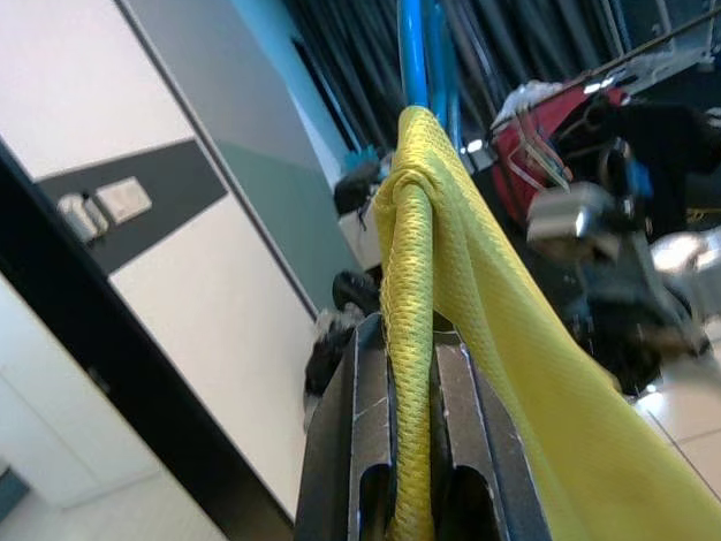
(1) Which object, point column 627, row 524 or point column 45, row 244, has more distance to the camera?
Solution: point column 45, row 244
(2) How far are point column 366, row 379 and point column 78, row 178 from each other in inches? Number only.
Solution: 41.8
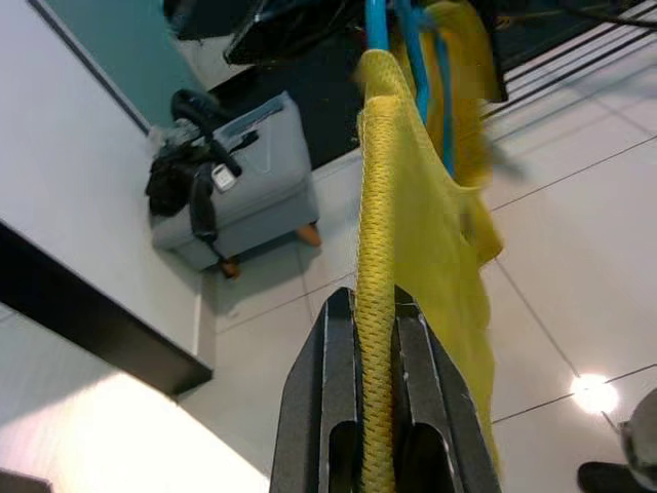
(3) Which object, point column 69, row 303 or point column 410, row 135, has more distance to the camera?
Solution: point column 69, row 303
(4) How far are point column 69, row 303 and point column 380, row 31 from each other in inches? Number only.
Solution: 39.2
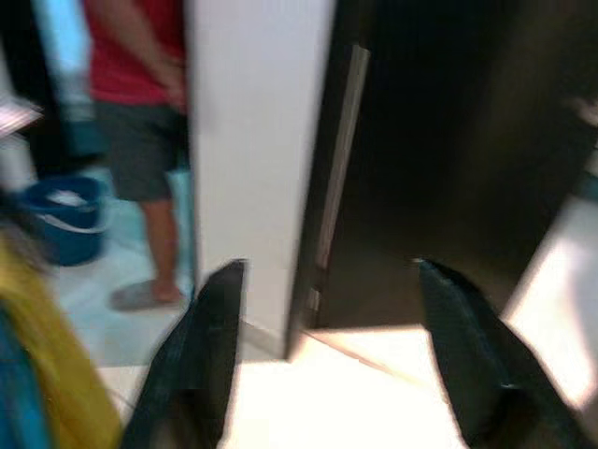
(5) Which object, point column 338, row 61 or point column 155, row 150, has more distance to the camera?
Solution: point column 155, row 150
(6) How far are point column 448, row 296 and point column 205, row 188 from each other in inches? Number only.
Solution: 36.3
